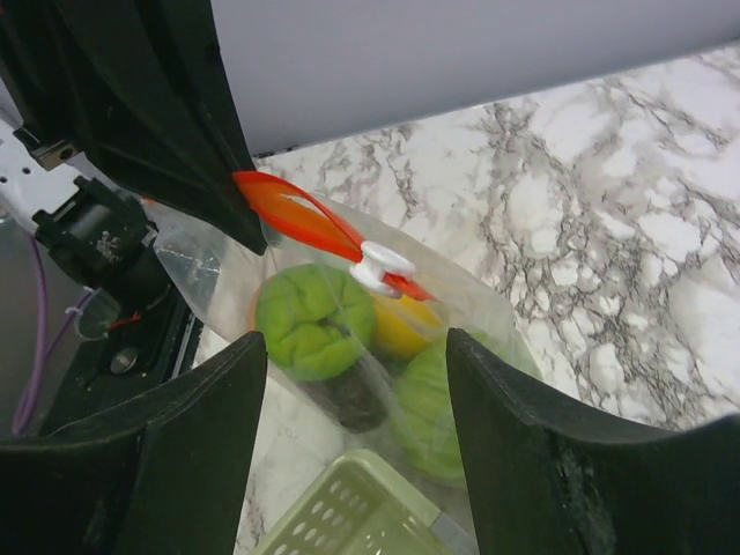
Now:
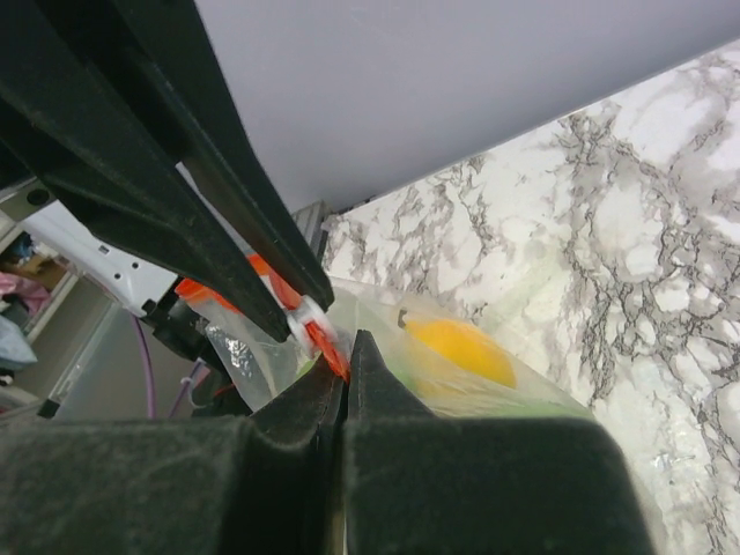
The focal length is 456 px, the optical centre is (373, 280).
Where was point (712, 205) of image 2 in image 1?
[602, 203]
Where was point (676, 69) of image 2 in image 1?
[586, 83]
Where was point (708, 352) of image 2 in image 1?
[587, 320]
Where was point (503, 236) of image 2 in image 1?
[427, 203]
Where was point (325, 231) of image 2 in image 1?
hidden
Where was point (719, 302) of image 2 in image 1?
[599, 281]
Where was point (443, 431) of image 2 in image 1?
on the gripper
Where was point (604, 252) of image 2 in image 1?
[514, 230]
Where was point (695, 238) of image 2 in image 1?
[586, 228]
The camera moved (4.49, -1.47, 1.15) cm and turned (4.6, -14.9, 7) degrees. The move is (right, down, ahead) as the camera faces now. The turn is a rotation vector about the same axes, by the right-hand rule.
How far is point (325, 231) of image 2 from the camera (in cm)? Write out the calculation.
In image 1: hidden, so can't triangulate
Depth by eye: about 68.3 cm
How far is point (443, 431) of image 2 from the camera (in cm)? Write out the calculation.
In image 1: it moves with the camera, so can't triangulate
Depth by eye: about 3.3 cm
